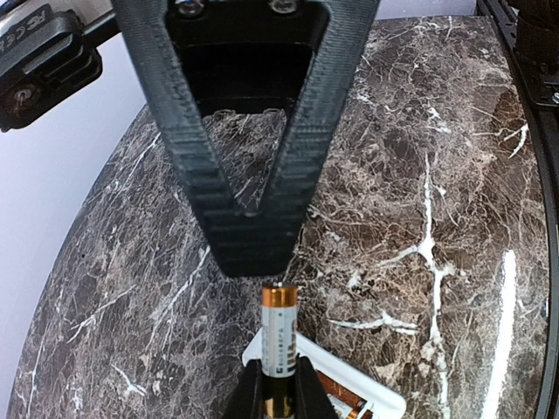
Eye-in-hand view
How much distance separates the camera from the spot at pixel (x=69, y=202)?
522 mm
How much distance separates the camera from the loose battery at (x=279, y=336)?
79 mm
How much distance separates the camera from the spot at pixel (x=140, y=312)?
316 mm
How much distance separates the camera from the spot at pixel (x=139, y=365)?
279 mm
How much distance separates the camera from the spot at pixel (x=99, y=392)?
279 mm
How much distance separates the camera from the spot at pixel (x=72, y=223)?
528 mm
